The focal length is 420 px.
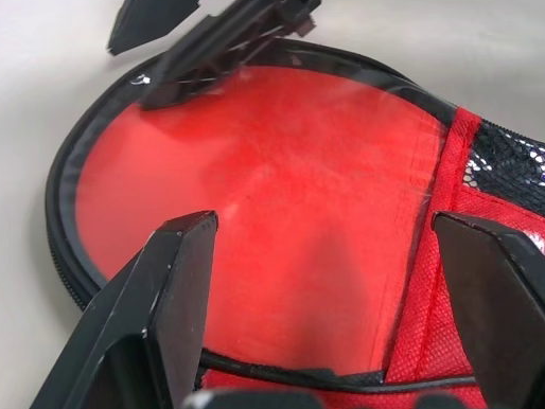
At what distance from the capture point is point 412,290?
0.472 ft

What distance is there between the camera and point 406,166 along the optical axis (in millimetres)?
180

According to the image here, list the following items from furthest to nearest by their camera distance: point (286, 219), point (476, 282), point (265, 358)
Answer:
point (286, 219) → point (265, 358) → point (476, 282)

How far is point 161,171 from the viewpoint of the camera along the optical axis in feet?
0.584

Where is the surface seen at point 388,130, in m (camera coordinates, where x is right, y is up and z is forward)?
(0.054, 0.034, 0.191)

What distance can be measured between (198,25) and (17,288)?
124 mm

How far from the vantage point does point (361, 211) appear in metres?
0.167

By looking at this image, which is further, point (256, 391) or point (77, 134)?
point (77, 134)

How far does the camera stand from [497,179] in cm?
17.5

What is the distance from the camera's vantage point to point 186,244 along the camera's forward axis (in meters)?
0.078

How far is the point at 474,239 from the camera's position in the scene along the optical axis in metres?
0.084

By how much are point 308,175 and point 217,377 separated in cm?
8.9

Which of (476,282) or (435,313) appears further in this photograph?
(435,313)

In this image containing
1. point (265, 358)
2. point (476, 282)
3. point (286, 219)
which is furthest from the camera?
point (286, 219)

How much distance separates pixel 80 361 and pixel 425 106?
183 mm

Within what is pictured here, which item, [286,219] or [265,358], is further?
[286,219]

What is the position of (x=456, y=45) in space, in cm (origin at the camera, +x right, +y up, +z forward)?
(12.0, 10.5, 26.3)

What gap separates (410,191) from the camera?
172mm

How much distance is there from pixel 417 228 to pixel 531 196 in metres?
0.054

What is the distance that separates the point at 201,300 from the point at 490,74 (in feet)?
0.785

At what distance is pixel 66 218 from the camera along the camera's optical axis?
6.28 inches

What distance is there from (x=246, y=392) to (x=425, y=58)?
248 mm

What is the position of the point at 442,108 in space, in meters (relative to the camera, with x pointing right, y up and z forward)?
(0.081, 0.046, 0.194)
